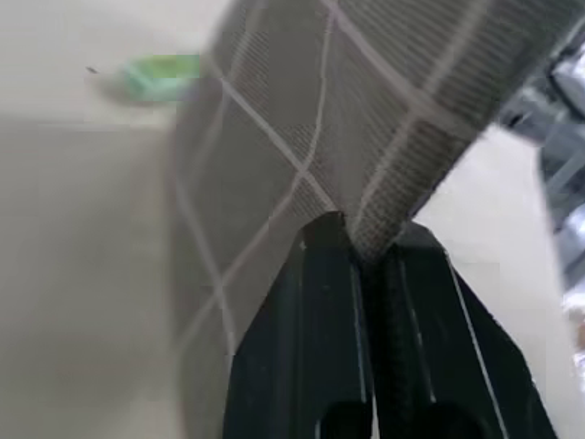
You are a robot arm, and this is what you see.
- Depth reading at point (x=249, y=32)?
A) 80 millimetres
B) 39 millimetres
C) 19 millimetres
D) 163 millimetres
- D
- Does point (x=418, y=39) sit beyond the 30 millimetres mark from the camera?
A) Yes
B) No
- A
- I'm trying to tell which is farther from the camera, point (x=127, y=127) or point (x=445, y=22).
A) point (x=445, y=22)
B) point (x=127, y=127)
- B
